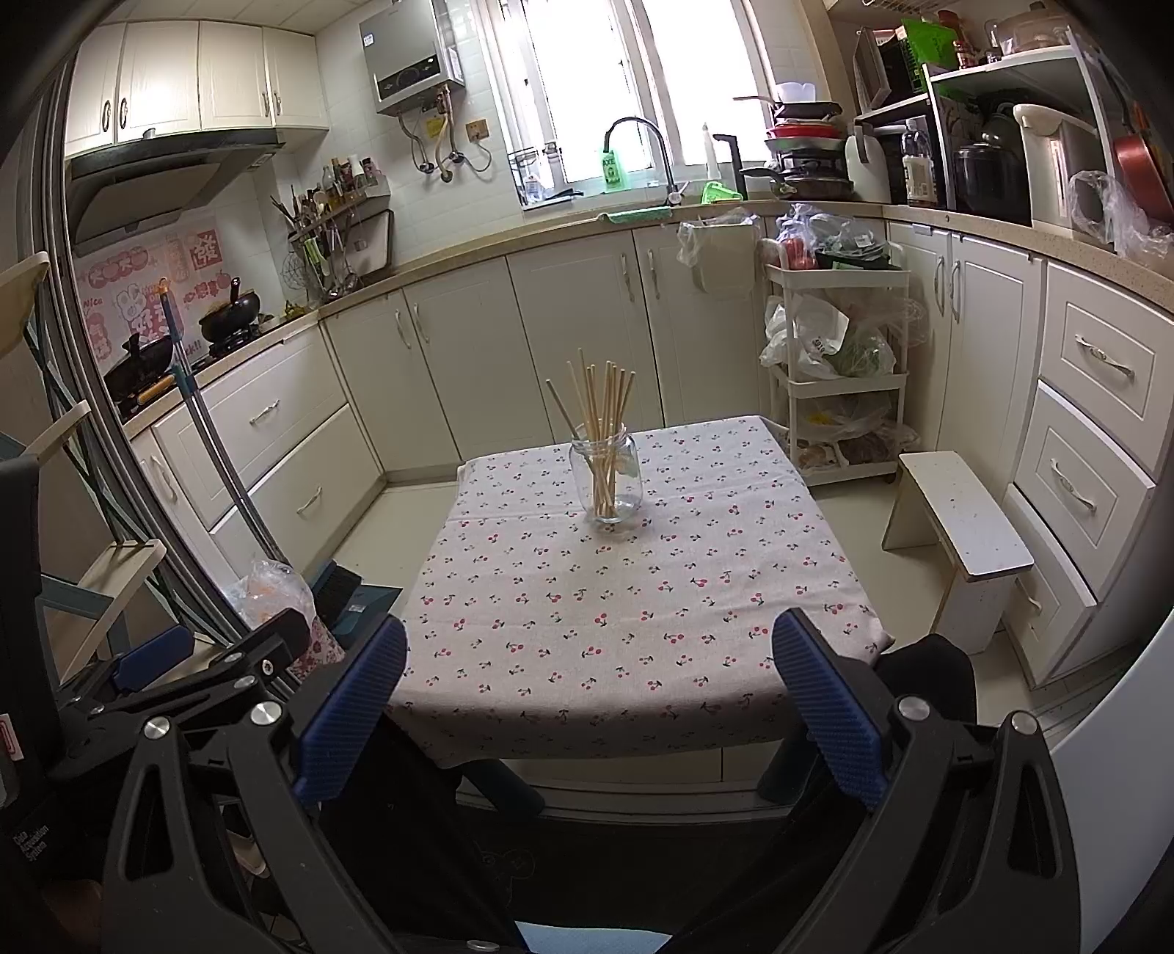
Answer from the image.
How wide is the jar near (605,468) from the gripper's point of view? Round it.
0.08 metres
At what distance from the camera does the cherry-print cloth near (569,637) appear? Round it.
0.44 metres
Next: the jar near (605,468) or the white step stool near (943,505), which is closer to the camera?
the jar
